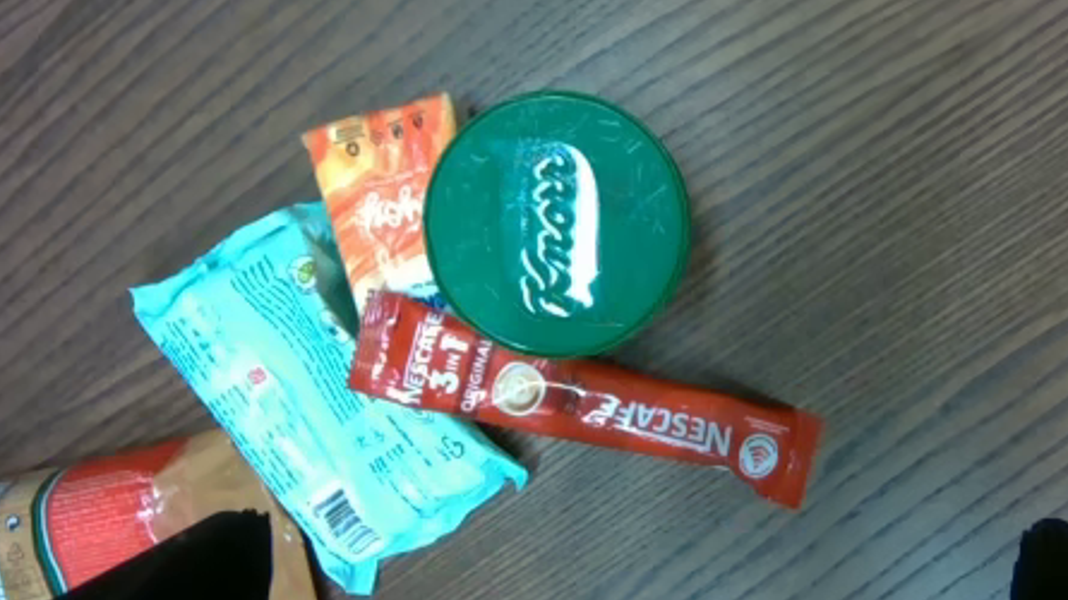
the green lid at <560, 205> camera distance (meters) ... 0.190
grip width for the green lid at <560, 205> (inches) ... 2.6
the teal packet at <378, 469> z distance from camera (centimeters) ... 26.0
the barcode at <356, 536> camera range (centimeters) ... 26.5
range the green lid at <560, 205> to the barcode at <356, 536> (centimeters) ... 15.2
